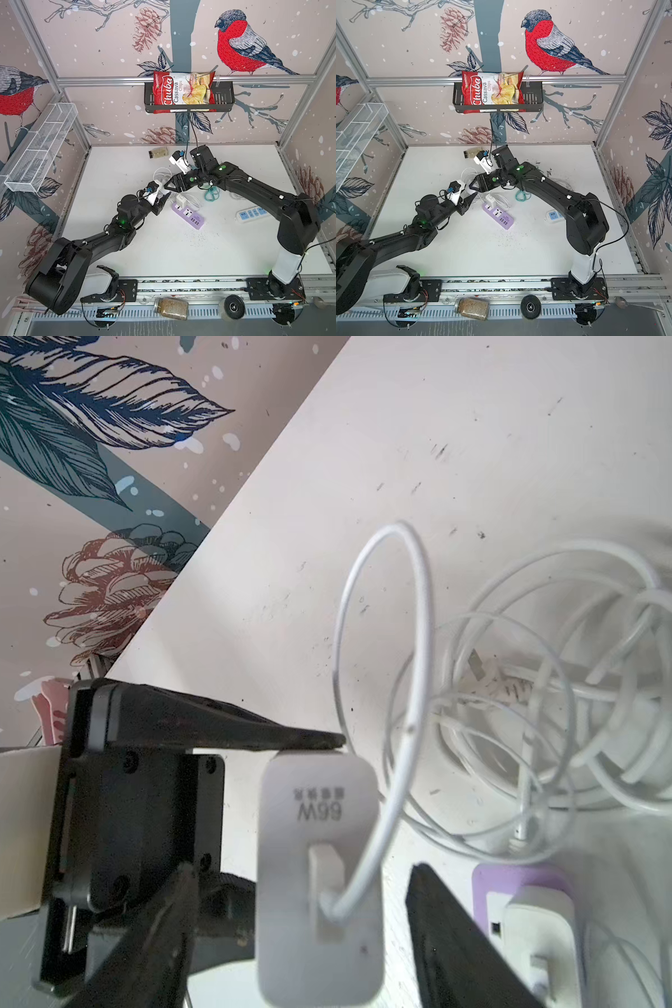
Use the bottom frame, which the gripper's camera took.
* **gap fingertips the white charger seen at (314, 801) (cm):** 2
